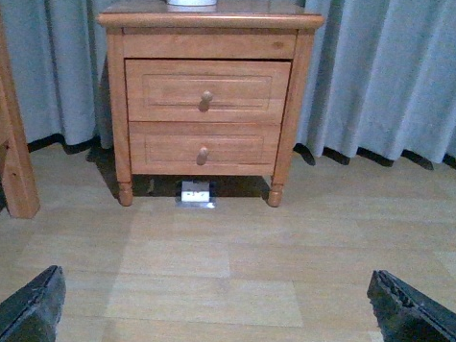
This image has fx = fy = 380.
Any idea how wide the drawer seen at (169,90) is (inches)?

5.2

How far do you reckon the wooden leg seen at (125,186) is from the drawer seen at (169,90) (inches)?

11.1

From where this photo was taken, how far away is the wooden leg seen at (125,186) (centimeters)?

100.6

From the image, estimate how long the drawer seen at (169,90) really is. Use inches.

14.2

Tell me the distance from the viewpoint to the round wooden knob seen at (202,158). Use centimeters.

94.3

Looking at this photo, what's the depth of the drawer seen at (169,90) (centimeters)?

86.4

